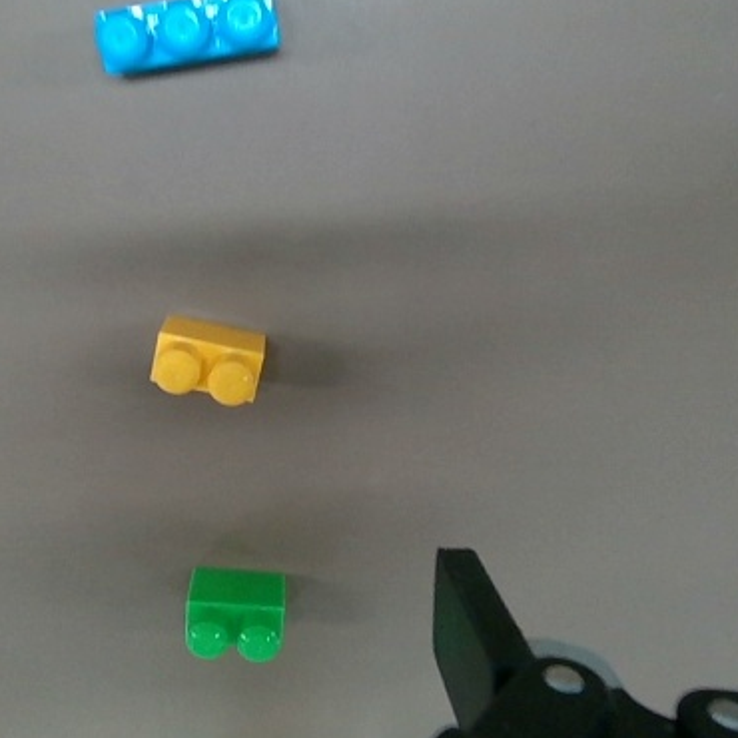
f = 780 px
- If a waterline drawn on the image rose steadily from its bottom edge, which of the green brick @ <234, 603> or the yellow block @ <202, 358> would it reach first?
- The green brick.
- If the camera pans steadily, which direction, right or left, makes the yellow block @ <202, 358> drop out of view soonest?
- Right.
